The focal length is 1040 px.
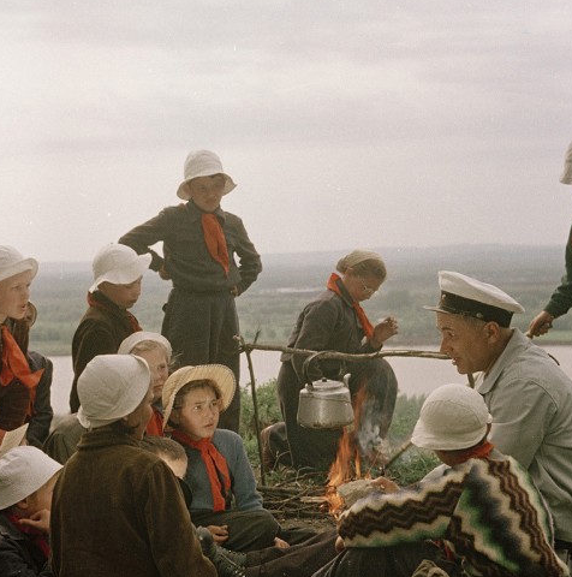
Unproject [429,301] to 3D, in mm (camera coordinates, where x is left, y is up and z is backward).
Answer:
(-3114, -280, -22665)

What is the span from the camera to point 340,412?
6475 mm

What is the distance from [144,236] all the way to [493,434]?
3.86 m

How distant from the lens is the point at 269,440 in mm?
8458

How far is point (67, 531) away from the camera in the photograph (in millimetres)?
4011

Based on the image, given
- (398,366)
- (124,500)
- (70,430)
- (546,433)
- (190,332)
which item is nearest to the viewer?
(124,500)

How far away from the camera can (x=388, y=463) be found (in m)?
7.40

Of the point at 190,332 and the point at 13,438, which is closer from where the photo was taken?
the point at 13,438

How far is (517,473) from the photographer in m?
4.15

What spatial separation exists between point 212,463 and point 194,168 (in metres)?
3.09

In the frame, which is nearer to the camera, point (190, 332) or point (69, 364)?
point (190, 332)

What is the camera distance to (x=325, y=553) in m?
4.88

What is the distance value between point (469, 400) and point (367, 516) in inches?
24.9

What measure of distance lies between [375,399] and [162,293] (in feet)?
42.4

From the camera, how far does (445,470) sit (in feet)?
13.6

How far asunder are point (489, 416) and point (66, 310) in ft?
83.5

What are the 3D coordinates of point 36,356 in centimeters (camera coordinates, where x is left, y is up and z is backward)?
(169, -46, -698)

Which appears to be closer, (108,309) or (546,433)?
(546,433)

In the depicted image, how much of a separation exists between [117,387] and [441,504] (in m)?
1.37

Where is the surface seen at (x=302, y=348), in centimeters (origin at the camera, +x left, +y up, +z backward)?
(-12, -45, -780)

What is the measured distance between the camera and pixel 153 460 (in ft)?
13.1

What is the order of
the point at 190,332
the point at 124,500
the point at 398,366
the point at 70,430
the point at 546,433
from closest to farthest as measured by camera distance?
the point at 124,500 < the point at 546,433 < the point at 70,430 < the point at 190,332 < the point at 398,366

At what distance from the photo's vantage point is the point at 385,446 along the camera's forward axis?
8.40 meters
